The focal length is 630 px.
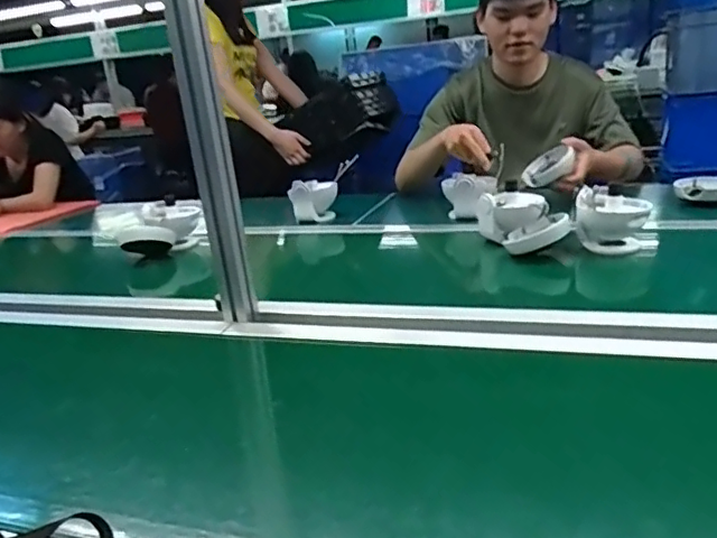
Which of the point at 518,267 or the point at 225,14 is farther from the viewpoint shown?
the point at 225,14

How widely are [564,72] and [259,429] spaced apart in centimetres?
125.4

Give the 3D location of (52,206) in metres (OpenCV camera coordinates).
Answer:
(-0.958, -0.194, 1.967)

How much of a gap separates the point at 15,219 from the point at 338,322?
149.1 centimetres

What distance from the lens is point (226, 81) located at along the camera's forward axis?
2.082 meters

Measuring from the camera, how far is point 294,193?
1.427 metres

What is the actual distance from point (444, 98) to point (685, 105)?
1.180 metres

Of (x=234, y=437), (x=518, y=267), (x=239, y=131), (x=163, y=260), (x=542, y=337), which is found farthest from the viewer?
(x=239, y=131)

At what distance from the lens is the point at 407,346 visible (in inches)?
32.55

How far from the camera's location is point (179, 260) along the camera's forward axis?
53.42 inches

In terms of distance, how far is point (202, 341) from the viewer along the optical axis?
93.1 centimetres

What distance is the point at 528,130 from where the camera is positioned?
5.452ft

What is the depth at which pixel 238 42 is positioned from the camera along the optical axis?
2213 millimetres

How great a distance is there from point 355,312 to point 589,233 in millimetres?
461

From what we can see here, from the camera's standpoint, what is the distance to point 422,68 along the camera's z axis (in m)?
2.546

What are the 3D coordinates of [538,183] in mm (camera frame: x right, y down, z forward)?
(382, -182, 1336)

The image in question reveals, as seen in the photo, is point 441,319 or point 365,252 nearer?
point 441,319

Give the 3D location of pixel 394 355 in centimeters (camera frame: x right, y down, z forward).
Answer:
(4.8, 11.4, 82.3)

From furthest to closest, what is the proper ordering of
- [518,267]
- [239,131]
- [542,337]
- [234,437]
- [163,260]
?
1. [239,131]
2. [163,260]
3. [518,267]
4. [234,437]
5. [542,337]

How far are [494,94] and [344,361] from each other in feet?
3.440

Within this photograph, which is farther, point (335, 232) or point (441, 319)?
point (335, 232)

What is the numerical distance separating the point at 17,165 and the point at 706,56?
2.355 metres

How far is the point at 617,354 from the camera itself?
758 millimetres
